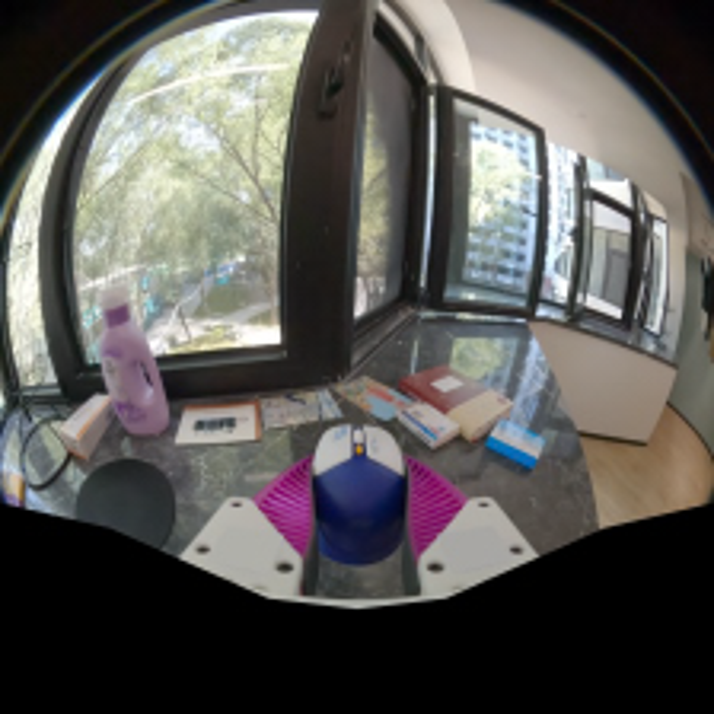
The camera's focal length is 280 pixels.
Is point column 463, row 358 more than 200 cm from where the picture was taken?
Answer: no
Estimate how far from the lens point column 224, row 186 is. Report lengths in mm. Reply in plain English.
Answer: Point column 224, row 186 lies at roughly 421 mm from the camera.
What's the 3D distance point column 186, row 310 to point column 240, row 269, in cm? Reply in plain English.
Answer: The estimated distance from point column 240, row 269 to point column 186, row 310 is 14.3 cm.
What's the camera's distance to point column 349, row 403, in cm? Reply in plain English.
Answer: Point column 349, row 403 sits 55.6 cm from the camera.
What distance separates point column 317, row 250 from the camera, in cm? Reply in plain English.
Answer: Point column 317, row 250 appears at a camera distance of 47.1 cm.
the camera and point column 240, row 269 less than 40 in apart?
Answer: yes
